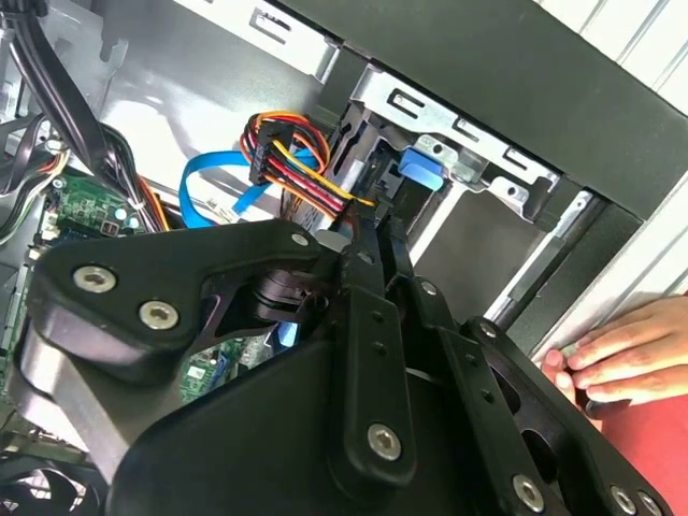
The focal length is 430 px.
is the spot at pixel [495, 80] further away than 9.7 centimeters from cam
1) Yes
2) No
1
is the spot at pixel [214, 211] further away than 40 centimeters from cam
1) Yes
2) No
2
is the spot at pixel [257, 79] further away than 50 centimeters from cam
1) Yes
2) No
2
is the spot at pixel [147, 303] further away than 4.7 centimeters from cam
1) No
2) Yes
2
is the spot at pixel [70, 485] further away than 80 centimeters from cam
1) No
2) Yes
1
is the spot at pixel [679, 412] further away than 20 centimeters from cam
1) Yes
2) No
1
